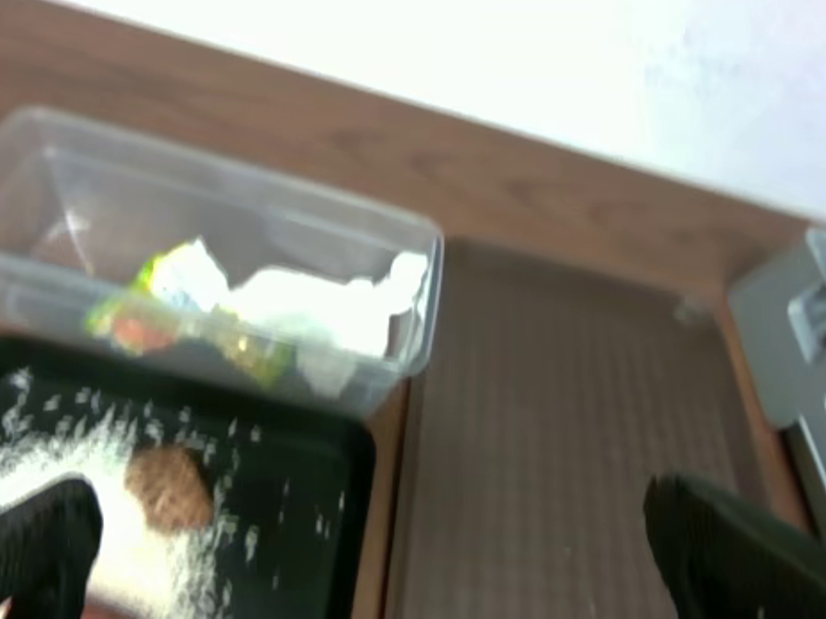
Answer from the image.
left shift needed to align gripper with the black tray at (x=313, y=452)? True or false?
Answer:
True.
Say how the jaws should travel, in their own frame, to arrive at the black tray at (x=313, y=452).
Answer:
Left 1.7 inches; down 8.0 inches; forward 9.7 inches.
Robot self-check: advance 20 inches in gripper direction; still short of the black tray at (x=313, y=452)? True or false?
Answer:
False.
